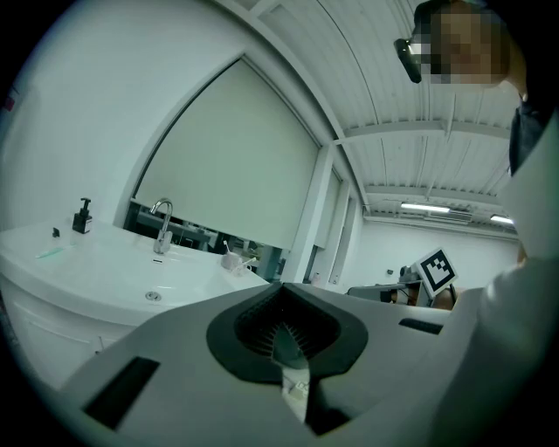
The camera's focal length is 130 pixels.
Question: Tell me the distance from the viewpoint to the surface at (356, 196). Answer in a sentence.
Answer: Its depth is about 3.08 m.

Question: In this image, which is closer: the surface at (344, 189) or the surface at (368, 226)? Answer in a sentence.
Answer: The nearer one is the surface at (344, 189).

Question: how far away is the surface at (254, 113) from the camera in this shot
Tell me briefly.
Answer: Approximately 1.01 m.

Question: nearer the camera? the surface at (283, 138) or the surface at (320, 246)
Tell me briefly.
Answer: The surface at (283, 138).

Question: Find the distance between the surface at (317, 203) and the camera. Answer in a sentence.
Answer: That's 1.67 m.

